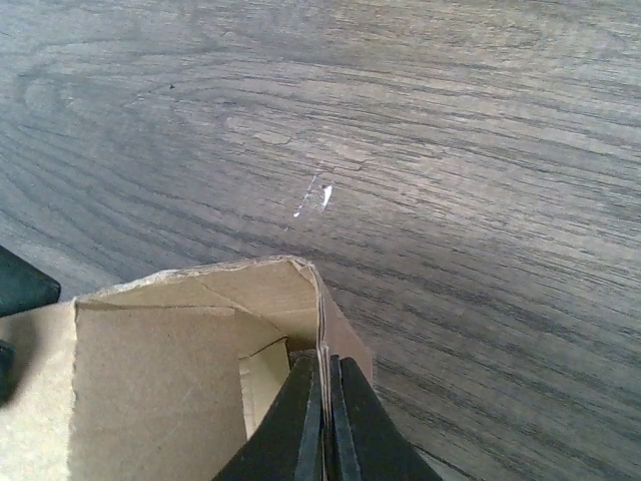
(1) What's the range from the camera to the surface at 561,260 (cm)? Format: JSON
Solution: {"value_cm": 15.2}
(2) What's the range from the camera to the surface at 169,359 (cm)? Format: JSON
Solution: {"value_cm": 9.7}
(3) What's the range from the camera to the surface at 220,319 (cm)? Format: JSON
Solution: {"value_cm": 11.0}
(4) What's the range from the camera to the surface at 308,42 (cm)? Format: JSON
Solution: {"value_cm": 23.7}
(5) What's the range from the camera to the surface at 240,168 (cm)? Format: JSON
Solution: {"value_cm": 21.3}
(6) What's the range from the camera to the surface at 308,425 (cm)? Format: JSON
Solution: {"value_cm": 6.5}
